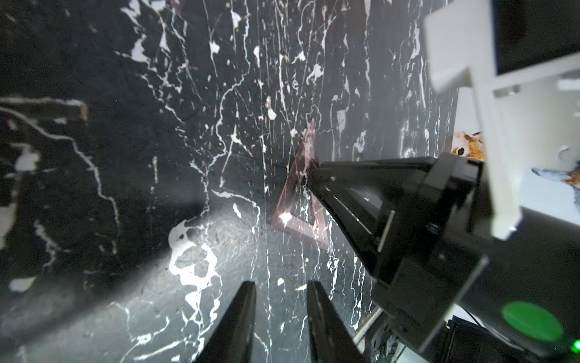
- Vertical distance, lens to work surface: 11.5 cm.
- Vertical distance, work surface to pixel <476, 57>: 9.8 cm.
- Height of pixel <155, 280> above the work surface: 0.0 cm.
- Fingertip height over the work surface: 5.0 cm.
